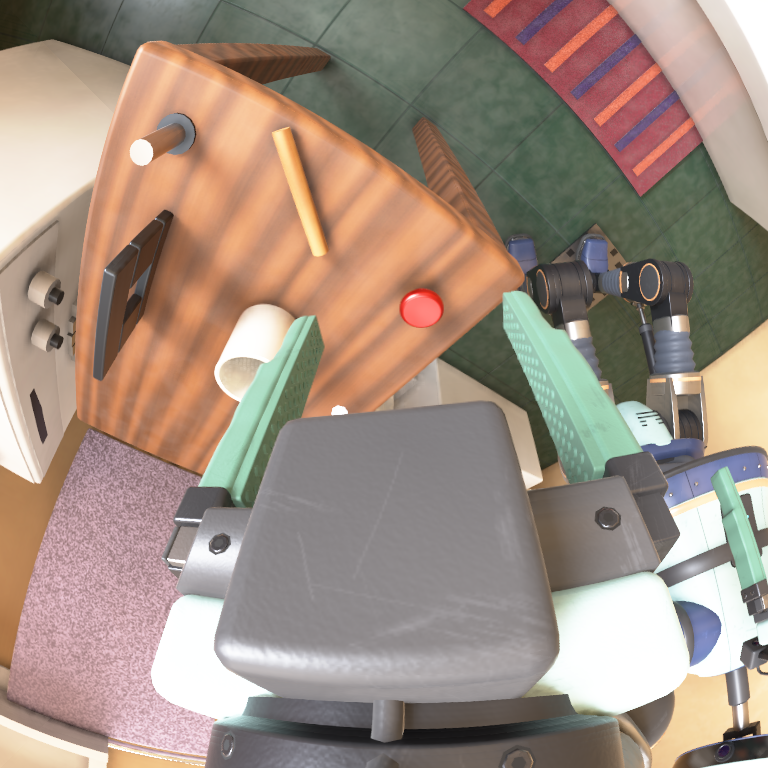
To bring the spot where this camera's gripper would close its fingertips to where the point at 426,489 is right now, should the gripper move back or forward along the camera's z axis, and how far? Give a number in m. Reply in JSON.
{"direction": "back", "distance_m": 0.127}

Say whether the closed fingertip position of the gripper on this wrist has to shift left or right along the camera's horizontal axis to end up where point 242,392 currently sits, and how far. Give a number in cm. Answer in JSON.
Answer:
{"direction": "left", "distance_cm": 14.8}

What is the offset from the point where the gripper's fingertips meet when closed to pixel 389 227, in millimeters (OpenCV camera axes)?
(-7, -101, 136)

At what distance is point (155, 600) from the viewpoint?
852 millimetres

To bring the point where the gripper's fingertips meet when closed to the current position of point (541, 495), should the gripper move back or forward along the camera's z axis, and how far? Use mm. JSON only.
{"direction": "back", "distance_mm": 106}

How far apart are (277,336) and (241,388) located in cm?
6.8

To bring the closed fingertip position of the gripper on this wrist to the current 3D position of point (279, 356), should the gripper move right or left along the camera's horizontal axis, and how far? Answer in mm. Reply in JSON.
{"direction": "left", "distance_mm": 50}

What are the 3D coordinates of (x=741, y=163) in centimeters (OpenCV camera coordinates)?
(100.7, -62.1, 62.6)

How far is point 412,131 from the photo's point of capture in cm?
88.7

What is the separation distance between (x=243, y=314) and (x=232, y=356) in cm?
6.5

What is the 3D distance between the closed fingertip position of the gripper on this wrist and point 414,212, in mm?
168

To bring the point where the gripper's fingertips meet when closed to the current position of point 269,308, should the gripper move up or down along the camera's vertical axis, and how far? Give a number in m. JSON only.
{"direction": "up", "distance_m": 0.044}

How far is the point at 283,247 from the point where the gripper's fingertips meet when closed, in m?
0.201

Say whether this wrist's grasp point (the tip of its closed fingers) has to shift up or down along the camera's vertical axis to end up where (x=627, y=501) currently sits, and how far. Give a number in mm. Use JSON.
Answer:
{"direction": "down", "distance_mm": 48}

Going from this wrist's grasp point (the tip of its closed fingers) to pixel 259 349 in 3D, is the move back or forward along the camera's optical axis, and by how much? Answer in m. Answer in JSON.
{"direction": "forward", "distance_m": 0.149}

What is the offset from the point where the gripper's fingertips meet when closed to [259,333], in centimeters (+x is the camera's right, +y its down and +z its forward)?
(-12.1, -1.6, 16.1)

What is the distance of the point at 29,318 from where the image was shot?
1.292ft

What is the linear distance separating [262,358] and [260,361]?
0.273ft

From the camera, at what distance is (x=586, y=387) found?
0.096 meters

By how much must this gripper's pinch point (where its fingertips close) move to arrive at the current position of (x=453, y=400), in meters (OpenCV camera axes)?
(0.244, 0.089, 1.241)
